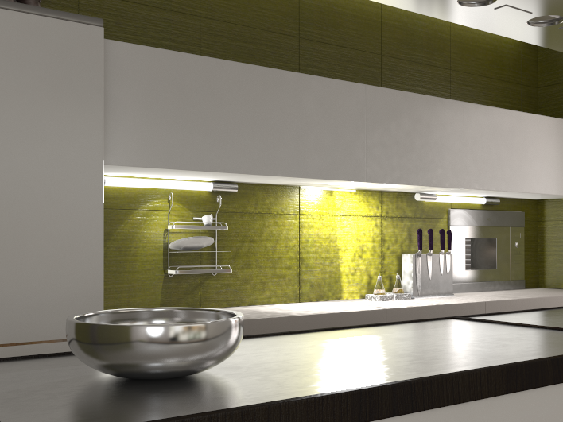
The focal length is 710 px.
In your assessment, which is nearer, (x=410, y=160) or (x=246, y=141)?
(x=246, y=141)

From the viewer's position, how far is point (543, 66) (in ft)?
14.3

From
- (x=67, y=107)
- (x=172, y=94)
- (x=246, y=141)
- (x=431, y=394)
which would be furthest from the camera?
(x=246, y=141)

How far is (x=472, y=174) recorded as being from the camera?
3.50 meters

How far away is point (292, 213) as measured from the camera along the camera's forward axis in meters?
3.27

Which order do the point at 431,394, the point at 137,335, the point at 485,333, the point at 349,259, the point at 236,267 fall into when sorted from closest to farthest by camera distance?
1. the point at 137,335
2. the point at 431,394
3. the point at 485,333
4. the point at 236,267
5. the point at 349,259

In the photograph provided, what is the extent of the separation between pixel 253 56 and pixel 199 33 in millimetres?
272

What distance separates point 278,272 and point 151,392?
2.13 metres

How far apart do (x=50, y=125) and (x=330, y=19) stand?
171cm

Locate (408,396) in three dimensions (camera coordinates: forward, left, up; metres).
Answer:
(1.15, -0.21, -0.31)

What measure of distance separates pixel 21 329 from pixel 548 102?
3418 mm

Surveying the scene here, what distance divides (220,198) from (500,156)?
154cm

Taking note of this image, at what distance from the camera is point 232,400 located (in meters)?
1.05

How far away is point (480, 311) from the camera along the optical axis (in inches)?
130

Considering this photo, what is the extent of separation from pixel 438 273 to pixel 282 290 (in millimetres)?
887

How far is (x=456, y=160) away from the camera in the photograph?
11.3ft

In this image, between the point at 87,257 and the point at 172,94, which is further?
the point at 172,94

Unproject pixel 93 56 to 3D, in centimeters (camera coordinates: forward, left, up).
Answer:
(228, 60, 49)

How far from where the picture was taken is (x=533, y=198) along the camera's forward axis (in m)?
4.19

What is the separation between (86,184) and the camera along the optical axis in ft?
7.37

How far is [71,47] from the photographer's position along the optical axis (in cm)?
224

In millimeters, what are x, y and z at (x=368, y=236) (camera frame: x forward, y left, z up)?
(3537, -438, -128)

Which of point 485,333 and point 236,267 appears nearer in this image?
point 485,333
